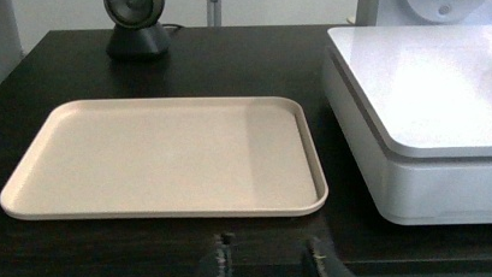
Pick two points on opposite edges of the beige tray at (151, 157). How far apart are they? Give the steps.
True size ≈ 30.2 cm
Edges: (21, 159), (316, 156)
Size in the image = √((316 - 21)² + (159 - 156)²) = 295 px
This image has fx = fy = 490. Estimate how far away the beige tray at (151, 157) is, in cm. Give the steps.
Depth = focal length × true size / size in the image = 490 × 30.2 / 295 = 50.2 cm
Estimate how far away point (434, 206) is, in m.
0.379
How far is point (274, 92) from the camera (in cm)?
64.2
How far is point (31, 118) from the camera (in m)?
0.602
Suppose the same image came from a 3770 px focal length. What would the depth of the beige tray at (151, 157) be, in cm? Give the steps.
Depth = focal length × true size / size in the image = 3770 × 30.2 / 295 = 385.9 cm
